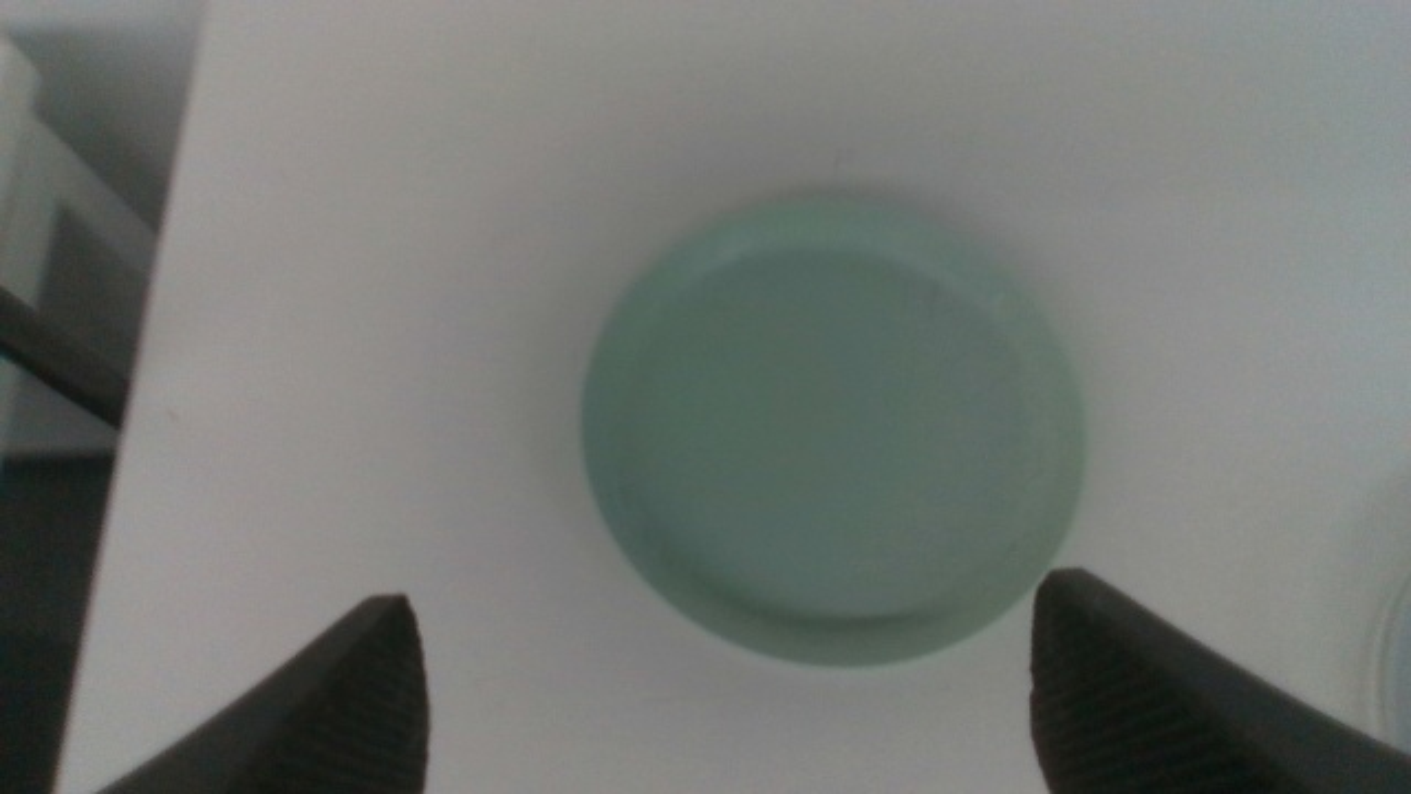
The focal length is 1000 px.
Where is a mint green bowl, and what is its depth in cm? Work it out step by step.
Location: (834, 415)
Endpoints: (659, 261), (1005, 608)
Span in the image = √((1005 - 659)² + (608 - 261)²) = 490 px
Actual span ≈ 18.2 cm
Distance = focal length × actual span / span in the image = 1000 × 18.2 / 490 = 37.1 cm
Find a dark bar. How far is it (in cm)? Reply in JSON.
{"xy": [36, 351], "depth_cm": 34.0}
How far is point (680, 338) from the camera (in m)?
0.393
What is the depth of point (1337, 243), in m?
0.413
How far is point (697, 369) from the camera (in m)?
0.389
